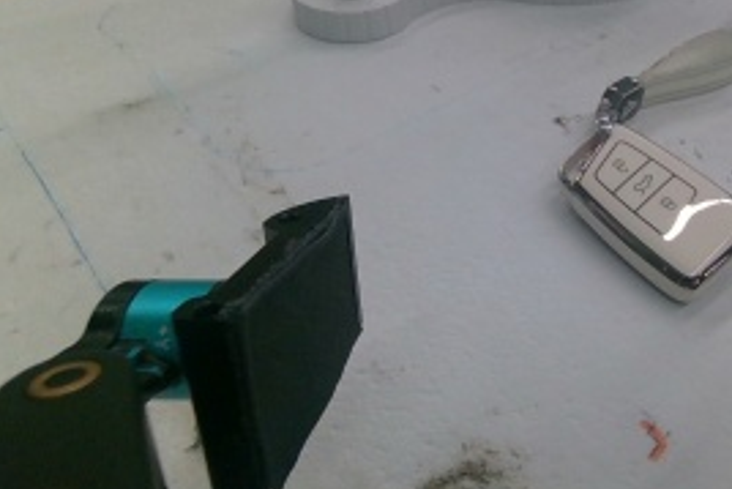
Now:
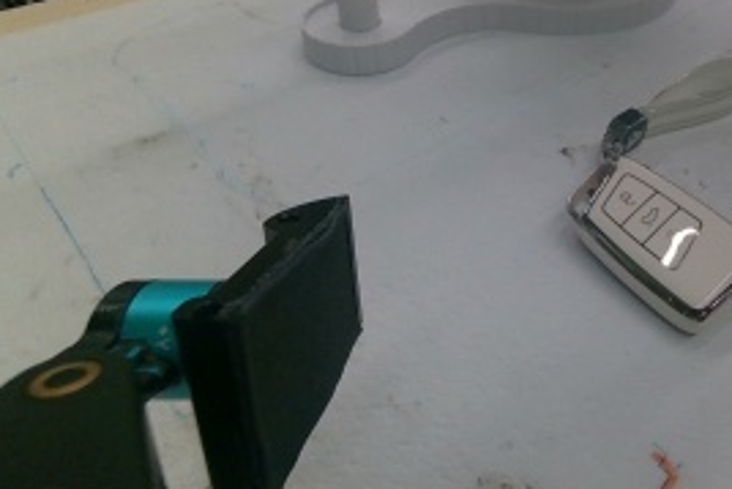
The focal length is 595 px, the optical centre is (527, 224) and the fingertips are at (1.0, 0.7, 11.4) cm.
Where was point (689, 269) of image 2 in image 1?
[682, 236]
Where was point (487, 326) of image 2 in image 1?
[475, 293]
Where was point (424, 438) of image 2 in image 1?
[409, 403]
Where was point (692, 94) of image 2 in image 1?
[689, 64]
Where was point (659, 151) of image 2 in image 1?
[654, 121]
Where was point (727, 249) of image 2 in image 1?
[722, 219]
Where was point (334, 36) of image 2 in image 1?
[325, 3]
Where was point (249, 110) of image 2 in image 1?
[237, 76]
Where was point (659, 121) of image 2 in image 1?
[655, 91]
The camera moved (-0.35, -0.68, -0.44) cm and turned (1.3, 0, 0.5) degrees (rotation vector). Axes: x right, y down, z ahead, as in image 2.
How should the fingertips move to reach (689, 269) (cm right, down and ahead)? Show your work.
In image 1: (682, 236)
Lens distortion: small
Corrected for the turn = (682, 236) rotated by (-1.3, 0, -0.5) degrees = (682, 248)
Shift in y = 248 - 269 = -21 px
Pixels from centre = 248 - 224 = 24 px
Depth = (focal length * move down - pixels from centre * move ahead) / shift = (595 * (-0.68) - 24 * (-0.44)) / (-21) = (-404.6 - (-10.56)) / (-21) = -394.04 / (-21) = 18.8 cm
Right of the camera = (x - centre x) * depth / focal length = (689 - 527) * 18.8 / 595 = 5.1 cm
Down from the camera = (y - centre y) * depth / focal length = (269 - 224) * 18.8 / 595 = 1.4 cm
From the fingertips = (right, down, depth) - fingertips = (5.1, 1.4, 18.8) - (1.0, 0.7, 11.4) = (4.1, 0.7, 7.4) cm
Is that point where the fingertips would close? no
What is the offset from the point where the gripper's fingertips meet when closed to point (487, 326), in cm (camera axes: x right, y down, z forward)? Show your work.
In image 1: (475, 293)
Lens distortion: small
Corrected for the turn = (475, 293) rotated by (-1.3, 0, -0.5) degrees = (476, 307)
Shift in y = 307 - 326 = -19 px
Pixels from centre = 307 - 224 = 83 px
Depth = (focal length * move down - pixels from centre * move ahead) / shift = (595 * (-0.68) - 83 * (-0.44)) / (-19) = (-404.6 - (-36.52)) / (-19) = -368.08 / (-19) = 19.4 cm
Right of the camera = (x - centre x) * depth / focal length = (487 - 527) * 19.4 / 595 = -1.3 cm
Down from the camera = (y - centre y) * depth / focal length = (326 - 224) * 19.4 / 595 = 3.3 cm
From the fingertips = (right, down, depth) - fingertips = (-1.3, 3.3, 19.4) - (1.0, 0.7, 11.4) = (-2.3, 2.6, 8.0) cm
Is that point where the fingertips would close? no
